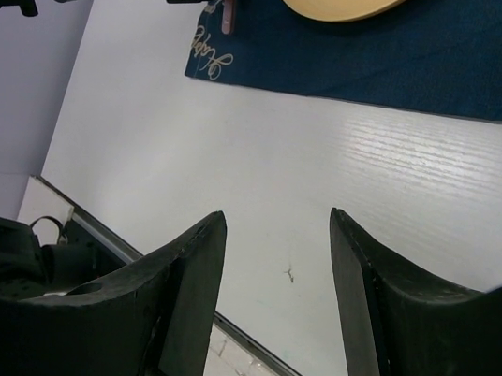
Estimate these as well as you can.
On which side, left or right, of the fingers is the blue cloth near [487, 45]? right
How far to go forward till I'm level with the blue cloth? 0.159 m
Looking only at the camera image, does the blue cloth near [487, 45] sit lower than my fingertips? no
